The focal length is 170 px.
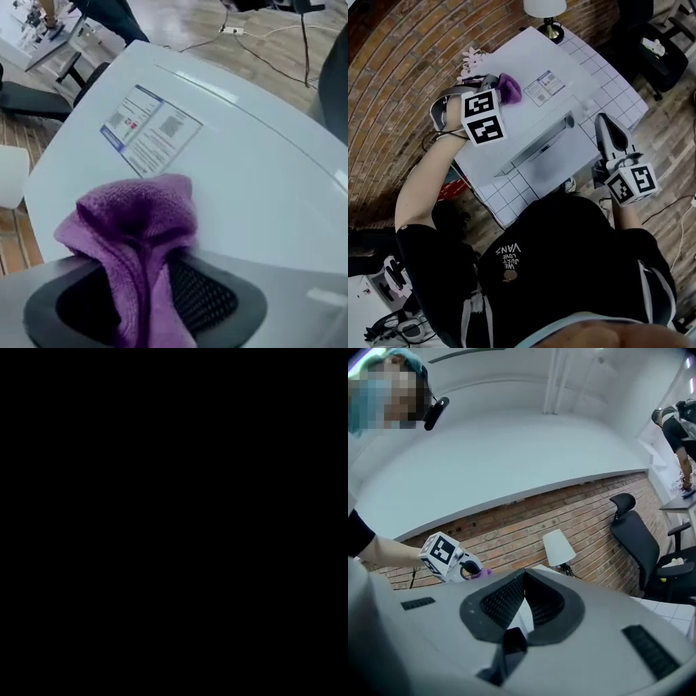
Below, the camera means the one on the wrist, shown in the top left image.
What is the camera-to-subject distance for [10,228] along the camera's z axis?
11.39 inches

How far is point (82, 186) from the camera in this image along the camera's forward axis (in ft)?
0.526

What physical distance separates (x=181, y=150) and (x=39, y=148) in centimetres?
83.7

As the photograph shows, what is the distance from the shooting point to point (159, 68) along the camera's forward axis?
16.0 cm

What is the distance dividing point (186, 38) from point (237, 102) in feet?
6.108

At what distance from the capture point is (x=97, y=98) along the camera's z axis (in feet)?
0.598

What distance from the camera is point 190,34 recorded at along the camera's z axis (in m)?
1.434

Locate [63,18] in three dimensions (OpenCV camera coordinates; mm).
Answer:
(-1095, -1696, 1132)

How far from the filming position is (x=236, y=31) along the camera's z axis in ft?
4.162

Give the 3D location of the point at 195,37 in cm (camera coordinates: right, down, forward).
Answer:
(26.7, -134.7, 140.7)

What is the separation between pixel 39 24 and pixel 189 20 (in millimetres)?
2823

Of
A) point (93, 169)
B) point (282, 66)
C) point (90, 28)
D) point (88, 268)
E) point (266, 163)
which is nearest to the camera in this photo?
point (88, 268)

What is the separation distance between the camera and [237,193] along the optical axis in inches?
4.59

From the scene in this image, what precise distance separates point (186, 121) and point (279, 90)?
51.66 inches

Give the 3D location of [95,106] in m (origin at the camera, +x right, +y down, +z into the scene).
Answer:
(-0.094, -0.084, 0.180)

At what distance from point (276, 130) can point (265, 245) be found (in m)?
0.079

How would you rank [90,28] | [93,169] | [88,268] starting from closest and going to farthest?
[88,268], [93,169], [90,28]

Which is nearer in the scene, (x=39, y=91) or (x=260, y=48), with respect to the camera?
(x=39, y=91)

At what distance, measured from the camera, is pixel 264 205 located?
0.361 feet

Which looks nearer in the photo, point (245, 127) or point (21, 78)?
point (245, 127)

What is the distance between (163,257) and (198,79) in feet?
0.479

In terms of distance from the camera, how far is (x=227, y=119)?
0.128 m

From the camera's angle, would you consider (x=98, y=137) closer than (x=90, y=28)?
Yes
